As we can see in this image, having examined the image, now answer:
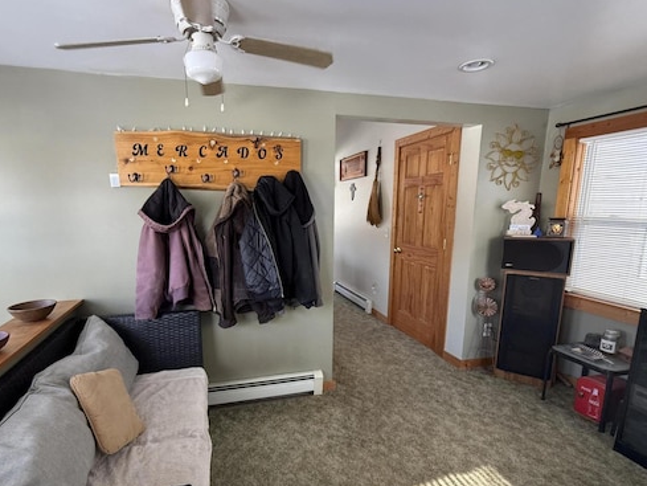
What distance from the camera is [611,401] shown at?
2.25m

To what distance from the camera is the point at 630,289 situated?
8.16 ft

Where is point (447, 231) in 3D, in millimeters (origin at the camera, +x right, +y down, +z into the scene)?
(1102, -86, 3127)

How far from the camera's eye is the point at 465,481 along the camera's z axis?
1762 millimetres

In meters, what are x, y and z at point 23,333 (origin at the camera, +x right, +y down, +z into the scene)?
(-1.51, 0.45, 1.42)

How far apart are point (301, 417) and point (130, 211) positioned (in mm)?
1827

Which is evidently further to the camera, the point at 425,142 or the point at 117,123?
the point at 425,142

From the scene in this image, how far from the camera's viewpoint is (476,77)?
2.23m

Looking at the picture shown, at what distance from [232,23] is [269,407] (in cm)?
234

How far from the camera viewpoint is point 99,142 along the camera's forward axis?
190 cm

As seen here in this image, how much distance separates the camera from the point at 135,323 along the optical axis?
6.25 feet

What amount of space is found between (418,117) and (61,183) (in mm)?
2498

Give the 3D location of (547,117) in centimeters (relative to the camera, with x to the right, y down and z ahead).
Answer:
(181, -101, 300)

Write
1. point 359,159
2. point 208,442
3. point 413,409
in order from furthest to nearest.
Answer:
point 359,159, point 413,409, point 208,442

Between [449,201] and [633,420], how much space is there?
189 cm

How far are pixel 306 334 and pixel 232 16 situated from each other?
6.54 feet

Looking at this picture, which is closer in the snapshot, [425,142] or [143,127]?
[143,127]

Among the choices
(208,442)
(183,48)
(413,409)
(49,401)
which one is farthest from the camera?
(413,409)

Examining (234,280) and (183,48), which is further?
(234,280)

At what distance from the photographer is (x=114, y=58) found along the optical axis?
1716mm

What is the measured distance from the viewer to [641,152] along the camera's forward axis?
2.48 metres

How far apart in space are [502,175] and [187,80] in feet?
8.29

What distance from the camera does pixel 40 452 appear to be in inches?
34.6
